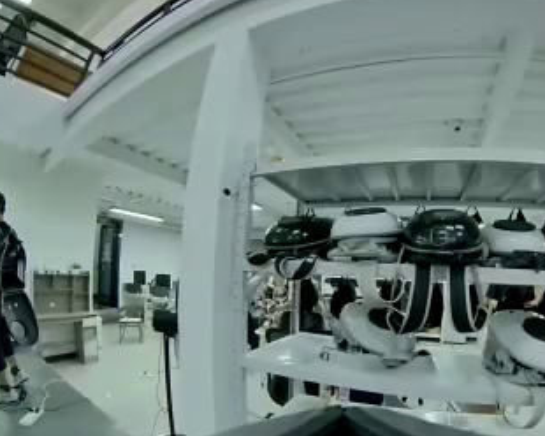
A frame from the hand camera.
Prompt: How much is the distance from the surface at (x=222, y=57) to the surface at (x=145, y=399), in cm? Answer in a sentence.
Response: The distance separating the surface at (x=222, y=57) and the surface at (x=145, y=399) is roughly 302.0 centimetres.

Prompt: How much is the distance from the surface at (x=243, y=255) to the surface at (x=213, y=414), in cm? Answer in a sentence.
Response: The distance separating the surface at (x=243, y=255) and the surface at (x=213, y=414) is roughly 71.2 centimetres.

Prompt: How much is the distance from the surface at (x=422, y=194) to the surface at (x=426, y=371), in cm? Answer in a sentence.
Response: The distance separating the surface at (x=422, y=194) and the surface at (x=426, y=371) is roughly 90.9 centimetres.

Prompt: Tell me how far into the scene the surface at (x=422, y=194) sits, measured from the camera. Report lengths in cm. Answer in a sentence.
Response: Along the camera's viewing axis, the surface at (x=422, y=194) is 127.5 centimetres out.

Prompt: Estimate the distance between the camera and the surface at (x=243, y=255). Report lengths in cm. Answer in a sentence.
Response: Seen from the camera, the surface at (x=243, y=255) lies at a depth of 115.7 centimetres.

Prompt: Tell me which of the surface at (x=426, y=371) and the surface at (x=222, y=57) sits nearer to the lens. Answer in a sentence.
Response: When the surface at (x=426, y=371) and the surface at (x=222, y=57) are compared by distance to the camera, the closer is the surface at (x=426, y=371).

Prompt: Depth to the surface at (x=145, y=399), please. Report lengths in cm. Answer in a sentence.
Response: The estimated depth of the surface at (x=145, y=399) from the camera is 234.0 centimetres.

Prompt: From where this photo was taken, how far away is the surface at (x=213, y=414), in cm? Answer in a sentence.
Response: In this image, the depth of the surface at (x=213, y=414) is roughly 98.2 centimetres.

